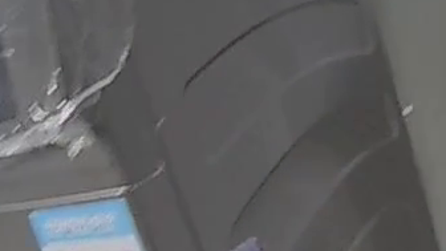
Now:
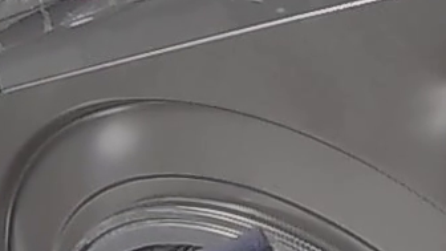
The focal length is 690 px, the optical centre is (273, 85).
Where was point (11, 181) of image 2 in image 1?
out of view
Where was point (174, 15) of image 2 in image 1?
out of view
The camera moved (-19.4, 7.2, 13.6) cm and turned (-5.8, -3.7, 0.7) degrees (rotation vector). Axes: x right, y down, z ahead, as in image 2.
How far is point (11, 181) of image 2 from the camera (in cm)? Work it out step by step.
Match in image 1: out of view, so can't triangulate
Depth ~ 44.7 cm
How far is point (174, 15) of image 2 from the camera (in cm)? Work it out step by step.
Match in image 1: out of view, so can't triangulate
Depth ~ 31.2 cm
